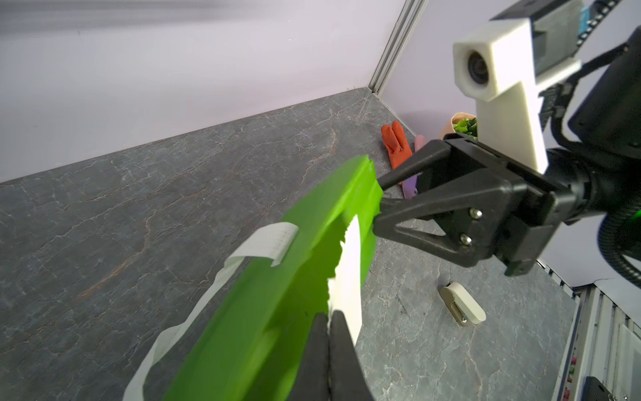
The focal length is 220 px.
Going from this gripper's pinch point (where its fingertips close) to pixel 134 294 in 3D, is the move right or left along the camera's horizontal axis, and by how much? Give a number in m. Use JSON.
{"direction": "left", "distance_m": 0.238}

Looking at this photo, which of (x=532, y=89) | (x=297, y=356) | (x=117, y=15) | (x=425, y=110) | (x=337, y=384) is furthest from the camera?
(x=425, y=110)

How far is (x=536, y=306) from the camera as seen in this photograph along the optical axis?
44.4 cm

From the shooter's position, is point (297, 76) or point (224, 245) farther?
point (297, 76)

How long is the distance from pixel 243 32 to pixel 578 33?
0.41 metres

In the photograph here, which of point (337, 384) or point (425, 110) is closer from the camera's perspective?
point (337, 384)

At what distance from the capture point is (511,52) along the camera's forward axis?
10.8 centimetres

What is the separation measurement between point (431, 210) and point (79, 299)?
393 mm

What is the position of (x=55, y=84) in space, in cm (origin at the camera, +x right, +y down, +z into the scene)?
(-34.3, -13.5, 28.8)

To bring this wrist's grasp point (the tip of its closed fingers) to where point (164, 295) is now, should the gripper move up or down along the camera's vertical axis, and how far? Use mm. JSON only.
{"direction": "down", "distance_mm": 68}

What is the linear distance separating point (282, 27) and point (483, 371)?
640 mm

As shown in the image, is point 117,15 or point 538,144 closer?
point 538,144

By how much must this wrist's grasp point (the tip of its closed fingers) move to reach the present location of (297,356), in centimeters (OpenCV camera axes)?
(-1.1, 1.3, 0.1)

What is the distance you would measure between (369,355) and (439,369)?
0.11 m

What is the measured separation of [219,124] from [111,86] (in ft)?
0.55

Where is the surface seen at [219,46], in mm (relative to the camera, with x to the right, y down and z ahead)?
(-170, -231, 369)

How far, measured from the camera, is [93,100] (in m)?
0.32

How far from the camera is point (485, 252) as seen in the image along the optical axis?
0.489 ft

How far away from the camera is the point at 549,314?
0.44 metres

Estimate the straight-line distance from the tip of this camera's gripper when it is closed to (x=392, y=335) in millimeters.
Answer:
308

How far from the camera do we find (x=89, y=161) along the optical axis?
349mm

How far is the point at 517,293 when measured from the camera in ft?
1.47

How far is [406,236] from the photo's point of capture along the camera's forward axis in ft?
0.51

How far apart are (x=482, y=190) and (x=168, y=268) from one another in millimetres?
364

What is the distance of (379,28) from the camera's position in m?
0.56

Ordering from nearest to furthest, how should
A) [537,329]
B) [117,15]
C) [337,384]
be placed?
1. [337,384]
2. [117,15]
3. [537,329]

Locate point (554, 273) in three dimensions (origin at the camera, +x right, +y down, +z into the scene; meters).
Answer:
(0.540, 0.166, 0.526)
